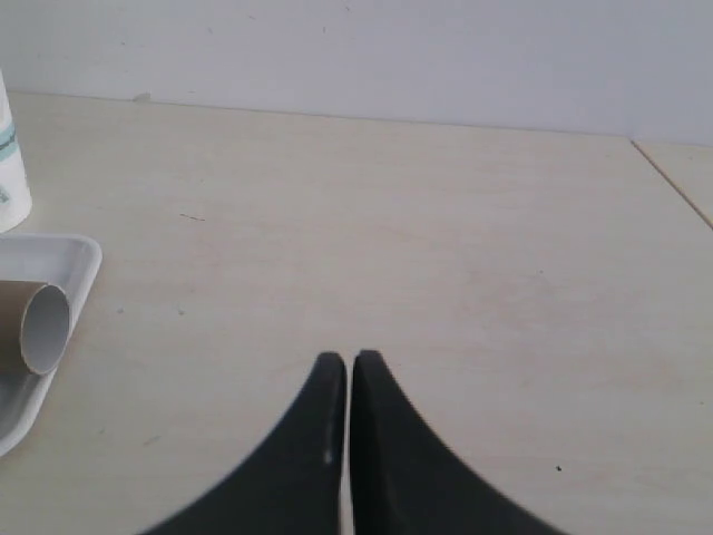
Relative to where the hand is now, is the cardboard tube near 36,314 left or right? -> left
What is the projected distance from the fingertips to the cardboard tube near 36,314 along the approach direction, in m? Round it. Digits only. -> 0.18
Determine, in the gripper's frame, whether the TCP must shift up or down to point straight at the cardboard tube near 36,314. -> down
